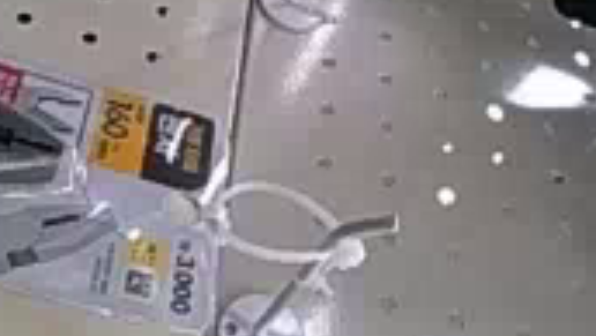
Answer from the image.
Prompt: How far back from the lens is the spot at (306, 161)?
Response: 324 mm

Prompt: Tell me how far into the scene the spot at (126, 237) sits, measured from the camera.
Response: 186 mm

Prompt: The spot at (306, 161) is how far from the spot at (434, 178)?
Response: 61 mm

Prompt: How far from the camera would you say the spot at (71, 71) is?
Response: 299 mm

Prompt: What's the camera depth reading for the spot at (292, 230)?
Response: 303 mm

